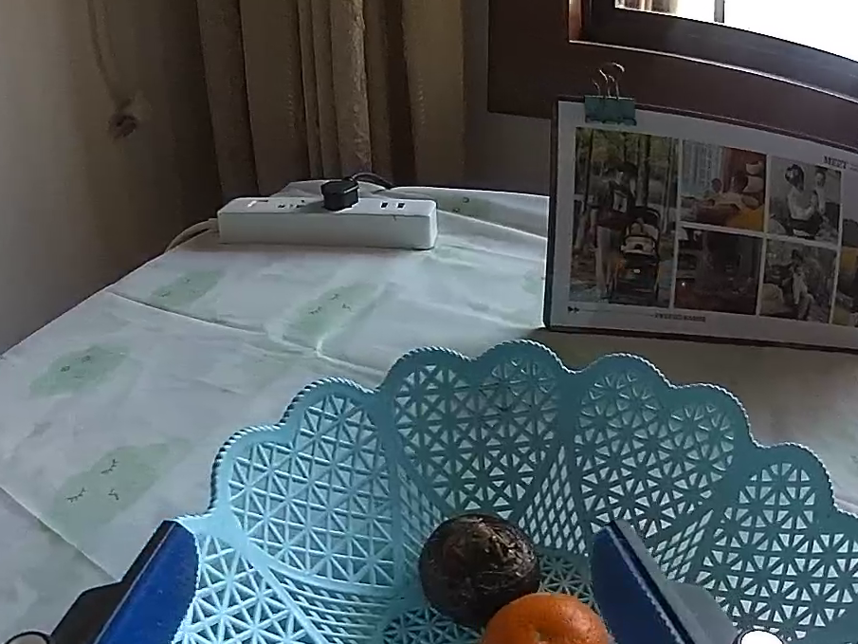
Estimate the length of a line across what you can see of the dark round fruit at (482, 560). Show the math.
Physical size ≈ 3.9 cm
Edge pixels: (426, 599), (523, 533)
Apparent size = √((523 − 426)² + (599 − 533)²) = 117 px
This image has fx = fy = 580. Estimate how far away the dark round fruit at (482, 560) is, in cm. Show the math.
Distance = focal length × physical size / apparent size = 580 × 3.9 / 117 = 19.3 cm
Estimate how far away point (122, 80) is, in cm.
65.1
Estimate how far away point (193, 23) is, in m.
0.71
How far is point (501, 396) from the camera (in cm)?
23.0
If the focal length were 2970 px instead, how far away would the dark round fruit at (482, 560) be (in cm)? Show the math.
Distance = focal length × physical size / apparent size = 2970 × 3.9 / 117 = 99.0 cm
